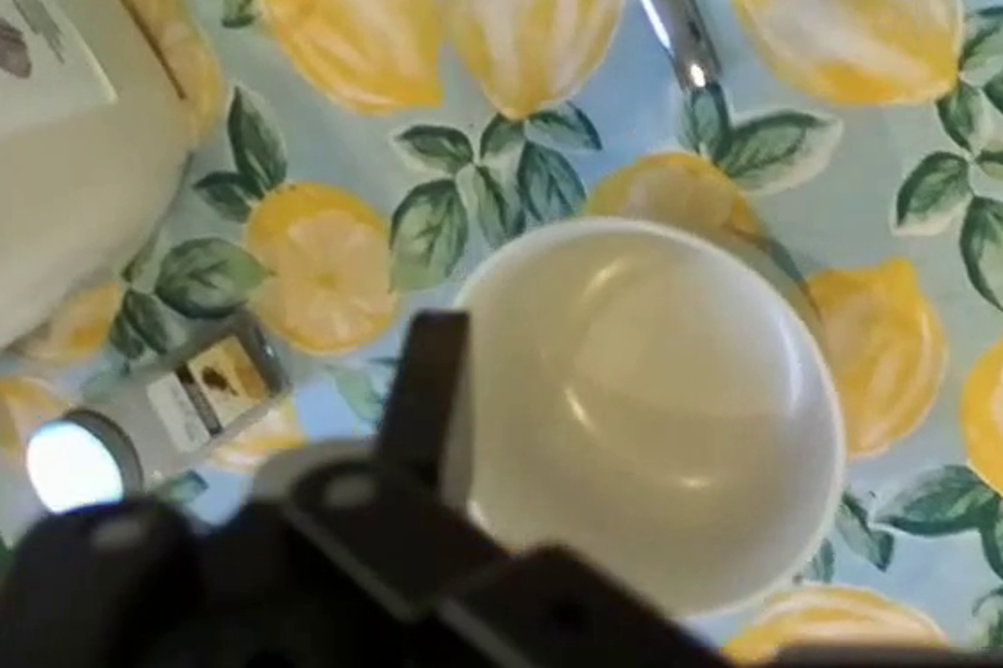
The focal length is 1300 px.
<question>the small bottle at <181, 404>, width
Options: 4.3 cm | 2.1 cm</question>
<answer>4.3 cm</answer>
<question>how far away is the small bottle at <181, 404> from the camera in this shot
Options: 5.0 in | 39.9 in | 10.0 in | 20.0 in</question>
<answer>20.0 in</answer>
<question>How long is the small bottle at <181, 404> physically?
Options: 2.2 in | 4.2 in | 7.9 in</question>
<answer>4.2 in</answer>
